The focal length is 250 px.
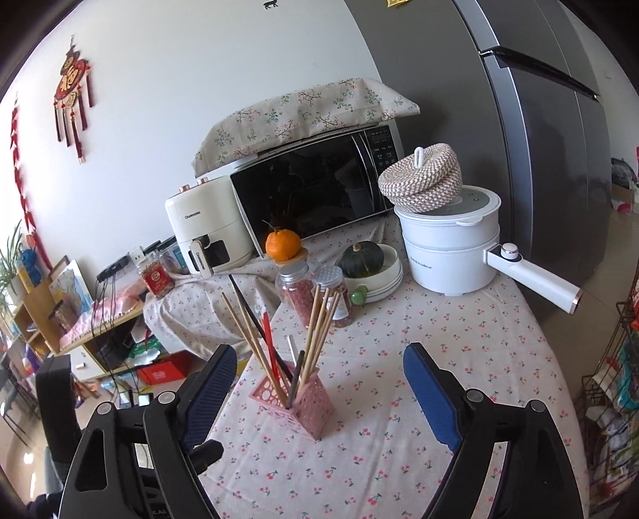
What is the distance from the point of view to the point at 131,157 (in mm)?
702

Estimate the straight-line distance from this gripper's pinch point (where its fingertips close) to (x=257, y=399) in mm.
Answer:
217

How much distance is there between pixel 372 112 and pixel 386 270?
408mm

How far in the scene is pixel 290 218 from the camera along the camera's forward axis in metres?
0.644

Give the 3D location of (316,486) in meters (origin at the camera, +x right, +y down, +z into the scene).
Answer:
(-0.007, 0.275, 0.244)

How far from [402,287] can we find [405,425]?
1.098ft

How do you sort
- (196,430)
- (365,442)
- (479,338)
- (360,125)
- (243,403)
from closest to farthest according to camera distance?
(196,430) < (365,442) < (479,338) < (243,403) < (360,125)

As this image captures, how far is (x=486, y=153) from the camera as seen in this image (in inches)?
17.59

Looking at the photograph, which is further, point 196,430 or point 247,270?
point 247,270

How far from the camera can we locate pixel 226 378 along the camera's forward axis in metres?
0.100

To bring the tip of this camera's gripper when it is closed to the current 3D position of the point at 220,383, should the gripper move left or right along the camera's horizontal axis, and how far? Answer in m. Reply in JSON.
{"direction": "left", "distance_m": 0.045}

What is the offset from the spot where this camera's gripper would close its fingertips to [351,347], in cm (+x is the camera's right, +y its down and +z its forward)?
(5.7, 9.0, 32.7)

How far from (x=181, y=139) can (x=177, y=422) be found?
1025 millimetres

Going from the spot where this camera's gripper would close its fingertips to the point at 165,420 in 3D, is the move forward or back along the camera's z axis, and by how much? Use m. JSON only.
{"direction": "back", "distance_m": 0.069}

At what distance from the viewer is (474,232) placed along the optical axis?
370 millimetres

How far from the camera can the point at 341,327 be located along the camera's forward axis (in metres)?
0.511

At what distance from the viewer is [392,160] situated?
0.598 meters

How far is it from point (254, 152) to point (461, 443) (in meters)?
0.617

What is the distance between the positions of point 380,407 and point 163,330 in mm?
744

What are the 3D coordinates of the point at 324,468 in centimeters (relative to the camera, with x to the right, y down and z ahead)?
(0.5, 25.8, 26.6)

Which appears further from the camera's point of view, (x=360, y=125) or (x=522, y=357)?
(x=360, y=125)

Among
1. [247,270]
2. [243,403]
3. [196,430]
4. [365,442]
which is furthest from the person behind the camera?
[247,270]

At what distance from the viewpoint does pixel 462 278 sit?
43.0cm

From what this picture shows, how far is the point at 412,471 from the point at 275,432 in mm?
221

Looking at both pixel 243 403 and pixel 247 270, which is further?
pixel 247 270

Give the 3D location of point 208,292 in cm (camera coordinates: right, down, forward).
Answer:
(-34.9, 3.5, 70.8)

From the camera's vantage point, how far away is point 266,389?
0.322 metres
